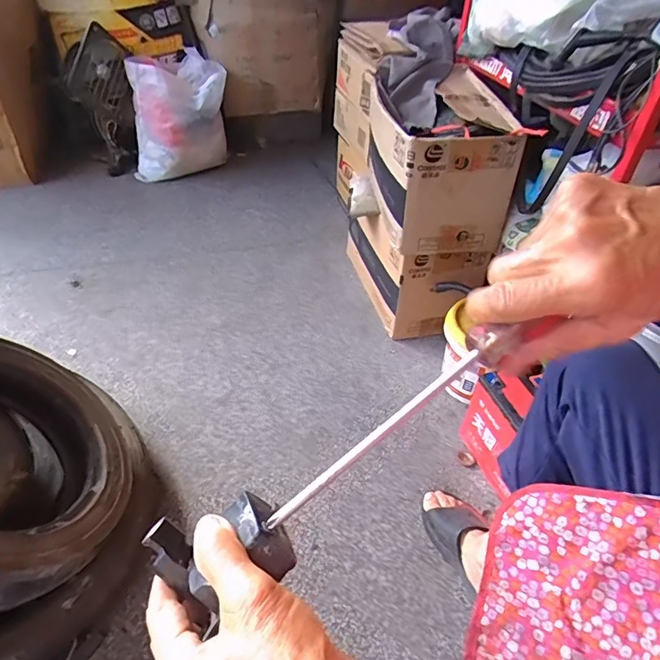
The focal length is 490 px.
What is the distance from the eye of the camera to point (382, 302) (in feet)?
3.79

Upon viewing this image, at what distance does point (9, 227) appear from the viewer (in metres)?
1.41

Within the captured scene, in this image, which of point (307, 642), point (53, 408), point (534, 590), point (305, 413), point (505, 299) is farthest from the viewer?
point (305, 413)

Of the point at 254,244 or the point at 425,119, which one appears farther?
the point at 254,244

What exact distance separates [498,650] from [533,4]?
0.90 m

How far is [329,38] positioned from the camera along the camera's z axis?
1.70m

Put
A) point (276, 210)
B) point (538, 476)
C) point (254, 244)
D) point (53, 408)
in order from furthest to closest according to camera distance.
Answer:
point (276, 210)
point (254, 244)
point (53, 408)
point (538, 476)

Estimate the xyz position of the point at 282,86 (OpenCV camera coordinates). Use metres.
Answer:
(-0.160, -0.820, 1.654)

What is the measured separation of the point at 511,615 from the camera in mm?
451

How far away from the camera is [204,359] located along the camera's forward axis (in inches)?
41.79

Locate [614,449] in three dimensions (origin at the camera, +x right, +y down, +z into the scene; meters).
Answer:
(0.265, 0.111, 0.457)

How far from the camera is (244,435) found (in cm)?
92.7

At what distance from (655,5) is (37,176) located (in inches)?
65.32

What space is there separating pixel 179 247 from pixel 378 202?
2.007 ft

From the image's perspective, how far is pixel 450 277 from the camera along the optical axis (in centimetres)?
106.6

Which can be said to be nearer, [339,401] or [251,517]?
[251,517]

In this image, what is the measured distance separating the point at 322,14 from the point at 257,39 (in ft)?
0.81

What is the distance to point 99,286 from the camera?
1.23 meters

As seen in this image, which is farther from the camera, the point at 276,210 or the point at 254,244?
the point at 276,210

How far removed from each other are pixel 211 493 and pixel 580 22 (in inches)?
36.53

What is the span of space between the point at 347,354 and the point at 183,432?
1.289ft

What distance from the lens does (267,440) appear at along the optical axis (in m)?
0.92

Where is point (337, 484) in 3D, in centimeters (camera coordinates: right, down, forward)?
(1.4, 27.2, 86.5)
